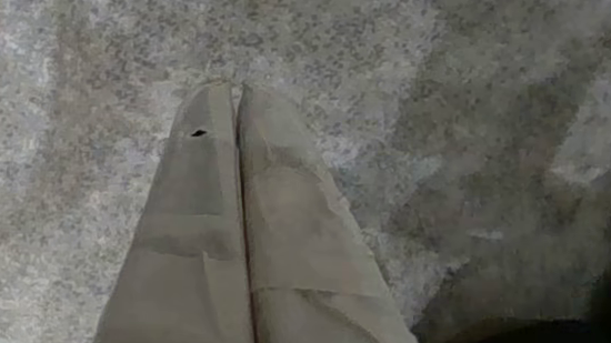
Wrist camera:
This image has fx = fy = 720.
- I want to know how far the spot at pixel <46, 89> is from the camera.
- 0.438m.
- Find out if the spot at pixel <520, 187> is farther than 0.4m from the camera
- Yes.
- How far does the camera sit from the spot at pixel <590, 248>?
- 0.531m.
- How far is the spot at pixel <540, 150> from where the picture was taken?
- 0.499m.
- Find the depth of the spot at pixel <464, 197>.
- 0.505m.
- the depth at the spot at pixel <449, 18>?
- 0.458m.
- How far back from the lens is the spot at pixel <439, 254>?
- 0.520m.
